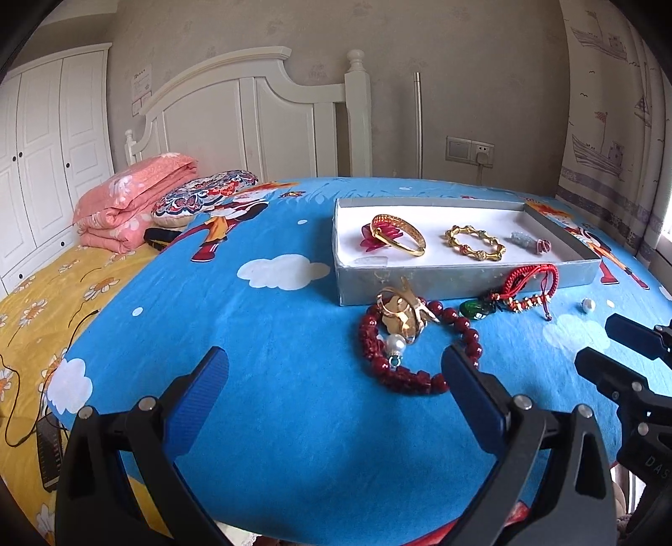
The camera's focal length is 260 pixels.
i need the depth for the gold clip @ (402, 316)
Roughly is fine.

Depth: 159 mm.

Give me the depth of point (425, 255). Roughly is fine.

About 247 mm.

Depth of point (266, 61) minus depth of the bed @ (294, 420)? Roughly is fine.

About 595 mm.

